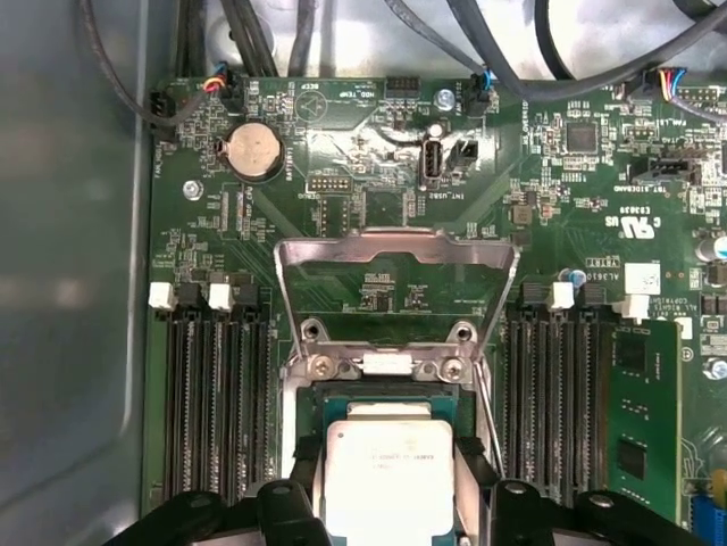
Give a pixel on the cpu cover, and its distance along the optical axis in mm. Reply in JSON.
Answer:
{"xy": [393, 240], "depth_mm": 166}

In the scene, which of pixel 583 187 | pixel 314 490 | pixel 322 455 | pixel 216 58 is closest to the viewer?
pixel 314 490

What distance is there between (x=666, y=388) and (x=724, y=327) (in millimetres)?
54

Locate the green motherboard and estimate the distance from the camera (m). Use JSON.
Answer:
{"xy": [375, 147], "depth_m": 0.169}

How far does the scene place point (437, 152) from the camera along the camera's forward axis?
0.157 metres

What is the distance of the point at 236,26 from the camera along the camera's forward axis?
0.595 feet

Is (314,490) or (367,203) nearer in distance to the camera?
(314,490)

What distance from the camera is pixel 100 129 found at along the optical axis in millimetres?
142

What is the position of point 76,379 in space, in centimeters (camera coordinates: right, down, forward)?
(-8.4, 3.0, 13.3)

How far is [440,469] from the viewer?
0.151m

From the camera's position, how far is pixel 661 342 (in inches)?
5.34

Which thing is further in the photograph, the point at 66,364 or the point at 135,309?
the point at 135,309

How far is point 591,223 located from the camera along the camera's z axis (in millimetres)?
167

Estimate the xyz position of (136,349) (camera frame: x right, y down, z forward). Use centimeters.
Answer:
(-8.1, 2.6, 16.3)

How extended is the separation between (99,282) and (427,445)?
12.0 cm

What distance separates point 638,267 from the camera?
0.165 meters

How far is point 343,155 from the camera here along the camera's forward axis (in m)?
0.170

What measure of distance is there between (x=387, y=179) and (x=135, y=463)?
5.53 inches

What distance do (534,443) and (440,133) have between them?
115 millimetres
